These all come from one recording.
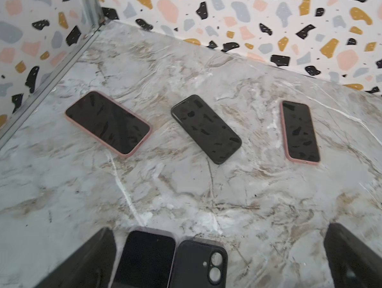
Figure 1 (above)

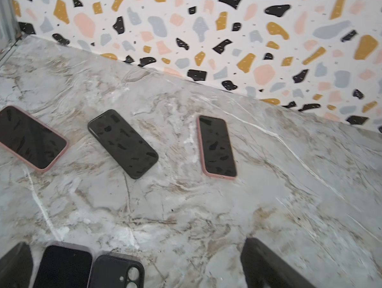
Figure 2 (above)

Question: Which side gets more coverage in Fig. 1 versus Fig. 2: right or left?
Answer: Left.

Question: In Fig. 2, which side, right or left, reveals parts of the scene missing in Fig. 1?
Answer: Right.

